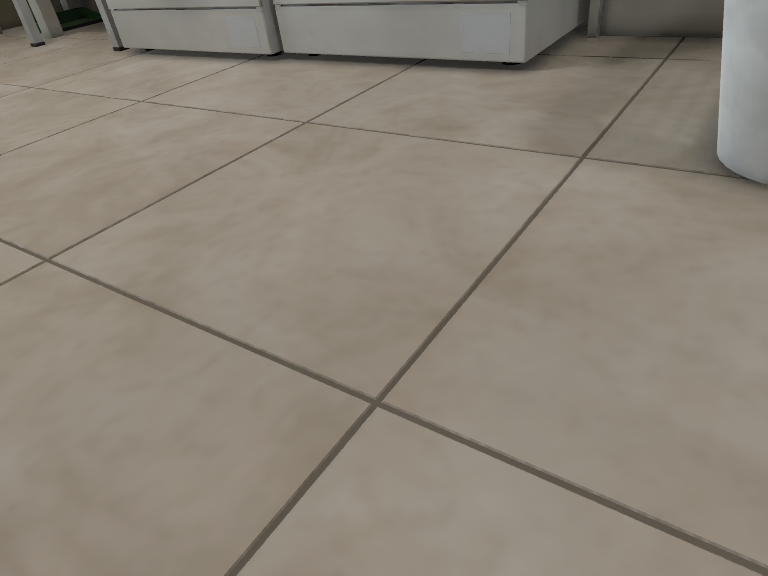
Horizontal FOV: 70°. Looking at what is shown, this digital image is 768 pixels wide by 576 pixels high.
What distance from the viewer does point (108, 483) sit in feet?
1.185

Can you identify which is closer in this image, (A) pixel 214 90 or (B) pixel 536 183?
(B) pixel 536 183

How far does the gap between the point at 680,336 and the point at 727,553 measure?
17.0 cm

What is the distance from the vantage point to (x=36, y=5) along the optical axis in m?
1.964

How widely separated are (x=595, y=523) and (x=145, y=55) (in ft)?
5.502

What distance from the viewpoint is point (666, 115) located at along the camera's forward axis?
0.764 metres

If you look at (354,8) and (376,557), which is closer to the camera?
(376,557)

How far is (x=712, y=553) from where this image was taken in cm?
28.2

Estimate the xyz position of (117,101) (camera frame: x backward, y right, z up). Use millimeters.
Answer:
(-1169, -567, 397)

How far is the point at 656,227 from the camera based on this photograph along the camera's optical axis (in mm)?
536

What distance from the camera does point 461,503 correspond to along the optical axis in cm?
32.1

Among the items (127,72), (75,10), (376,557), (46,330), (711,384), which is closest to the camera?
(376,557)

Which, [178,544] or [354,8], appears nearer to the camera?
[178,544]

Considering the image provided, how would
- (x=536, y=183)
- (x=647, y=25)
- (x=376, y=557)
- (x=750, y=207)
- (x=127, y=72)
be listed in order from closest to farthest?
(x=376, y=557)
(x=750, y=207)
(x=536, y=183)
(x=647, y=25)
(x=127, y=72)

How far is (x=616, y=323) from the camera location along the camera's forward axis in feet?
1.414

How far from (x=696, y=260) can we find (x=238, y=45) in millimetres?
1207

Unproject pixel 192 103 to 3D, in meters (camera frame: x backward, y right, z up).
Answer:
(-1.090, -0.380, 0.366)

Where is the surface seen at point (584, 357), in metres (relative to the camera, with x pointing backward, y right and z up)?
(-0.405, 0.148, -0.051)

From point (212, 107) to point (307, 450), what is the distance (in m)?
0.868

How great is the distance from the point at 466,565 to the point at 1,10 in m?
3.005

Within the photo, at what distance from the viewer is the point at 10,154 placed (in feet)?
3.134

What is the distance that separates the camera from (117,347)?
478mm

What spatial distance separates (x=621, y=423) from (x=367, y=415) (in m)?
0.167
